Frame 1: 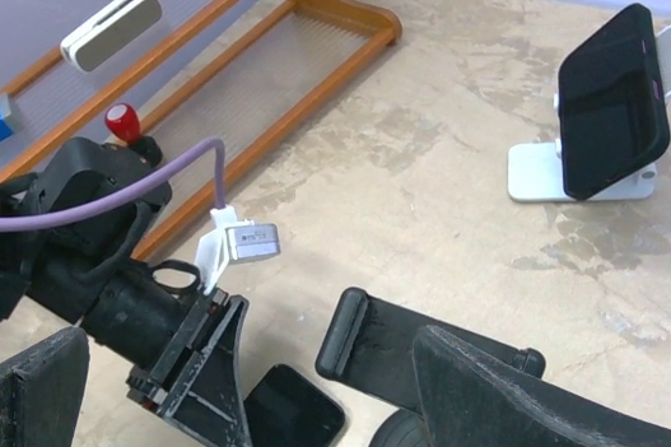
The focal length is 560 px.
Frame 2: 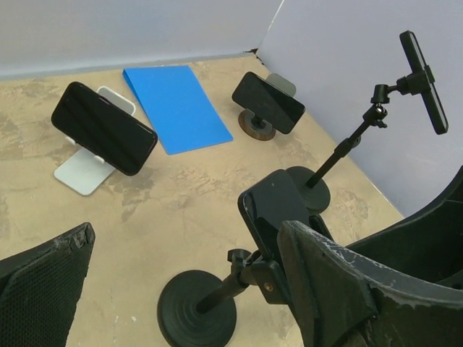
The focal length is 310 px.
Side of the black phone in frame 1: right.
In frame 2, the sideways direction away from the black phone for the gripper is right.
